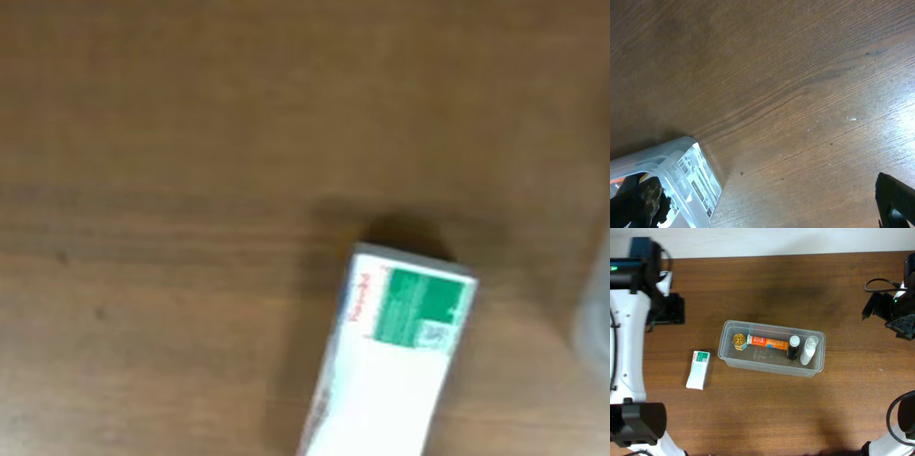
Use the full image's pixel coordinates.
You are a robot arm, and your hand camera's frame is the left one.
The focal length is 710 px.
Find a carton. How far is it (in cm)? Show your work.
Location: (386, 409)
Edge pixels: (324, 360), (441, 393)
Size in the image = √((441 − 324)² + (393 − 360)²) = 122 px
Actual size ≈ 5.3 cm
Distance = focal length × actual size / size in the image = 710 × 5.3 / 122 = 30.8 cm
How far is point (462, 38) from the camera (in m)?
0.297
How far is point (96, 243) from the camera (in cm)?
33.4
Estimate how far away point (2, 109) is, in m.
0.321
